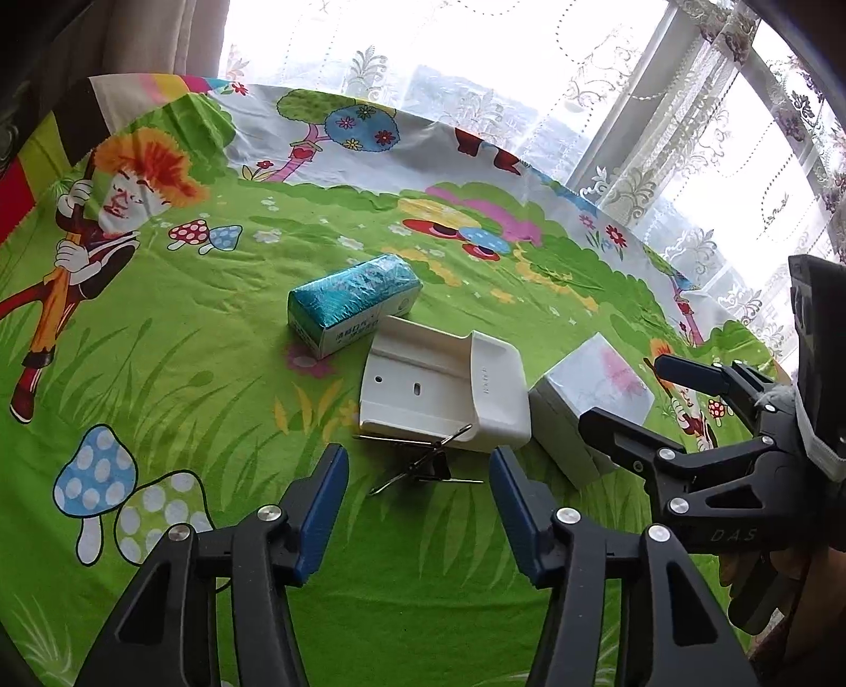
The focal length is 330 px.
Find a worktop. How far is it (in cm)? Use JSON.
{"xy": [212, 339], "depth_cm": 14.6}
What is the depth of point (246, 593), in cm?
4.7
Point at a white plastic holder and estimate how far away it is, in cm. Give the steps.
Pixel: (444, 390)
Opposite edges: (362, 373), (528, 397)
Apparent size = sqrt((528 - 362)^2 + (397 - 373)^2) = 168 px
Physical size ≈ 8.5 cm
Distance = focal length * physical size / apparent size = 330 * 8.5 / 168 = 16.7 cm
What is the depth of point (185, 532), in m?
0.062
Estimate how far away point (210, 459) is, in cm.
11.4
